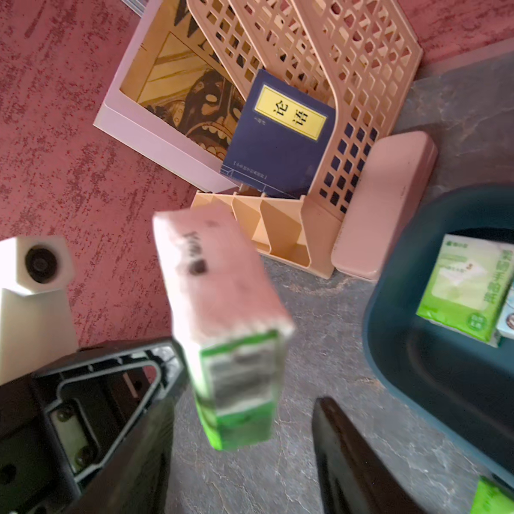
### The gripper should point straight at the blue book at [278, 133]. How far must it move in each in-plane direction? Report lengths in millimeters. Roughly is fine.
Right 50 millimeters, up 48 millimeters.

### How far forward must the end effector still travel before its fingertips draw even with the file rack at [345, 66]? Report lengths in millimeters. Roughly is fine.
318 millimeters.

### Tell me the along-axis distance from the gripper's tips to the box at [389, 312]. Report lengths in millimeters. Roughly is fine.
147 millimeters.

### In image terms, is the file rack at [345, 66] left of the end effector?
No.

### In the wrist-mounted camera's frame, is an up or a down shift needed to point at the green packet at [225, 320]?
Up.

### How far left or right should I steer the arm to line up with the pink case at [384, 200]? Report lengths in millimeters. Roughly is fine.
Right 160 millimeters.

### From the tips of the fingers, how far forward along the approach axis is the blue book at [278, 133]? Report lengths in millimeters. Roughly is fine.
348 millimeters.

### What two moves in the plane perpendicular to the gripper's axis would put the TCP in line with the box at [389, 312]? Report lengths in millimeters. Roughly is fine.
Right 134 millimeters, down 73 millimeters.

